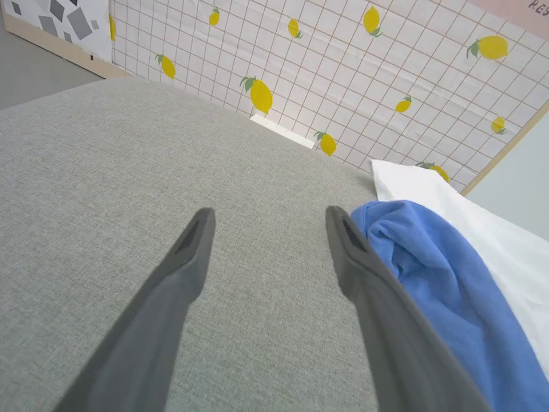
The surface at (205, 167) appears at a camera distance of 29.2 centimeters.
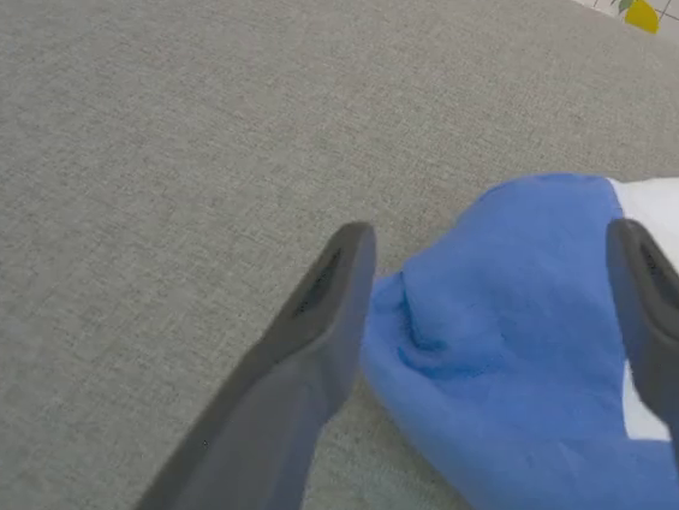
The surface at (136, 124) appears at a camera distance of 25.9 centimeters.
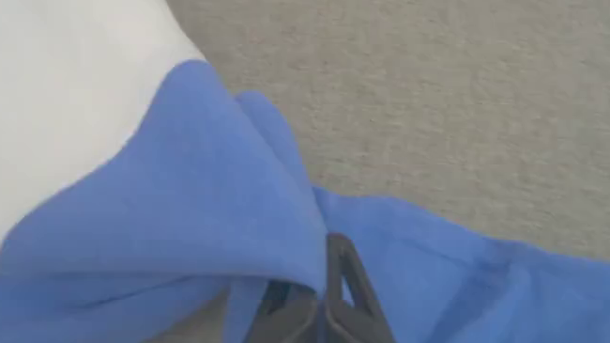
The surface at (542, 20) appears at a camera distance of 21.4 centimeters.
